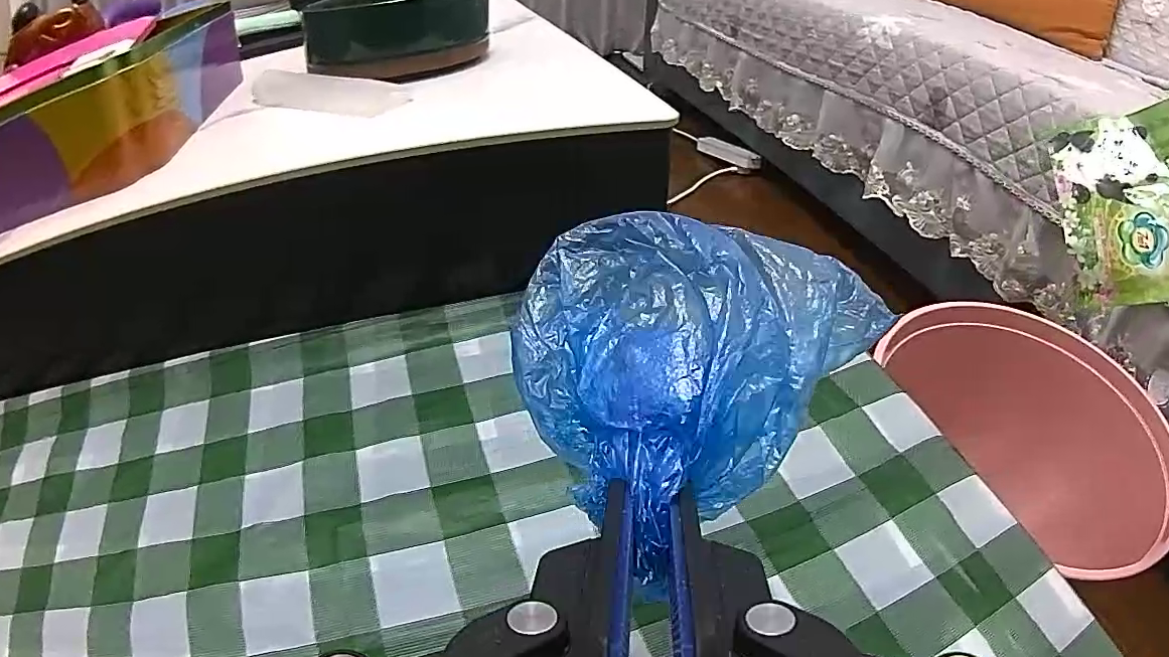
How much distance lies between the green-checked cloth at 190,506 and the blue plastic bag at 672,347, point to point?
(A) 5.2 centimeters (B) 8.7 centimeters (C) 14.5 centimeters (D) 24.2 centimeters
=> (D)
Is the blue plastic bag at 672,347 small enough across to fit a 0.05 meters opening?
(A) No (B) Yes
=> (A)
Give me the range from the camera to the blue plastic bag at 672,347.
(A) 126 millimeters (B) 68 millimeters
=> (A)
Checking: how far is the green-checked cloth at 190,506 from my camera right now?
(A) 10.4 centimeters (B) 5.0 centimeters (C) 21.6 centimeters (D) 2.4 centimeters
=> (C)
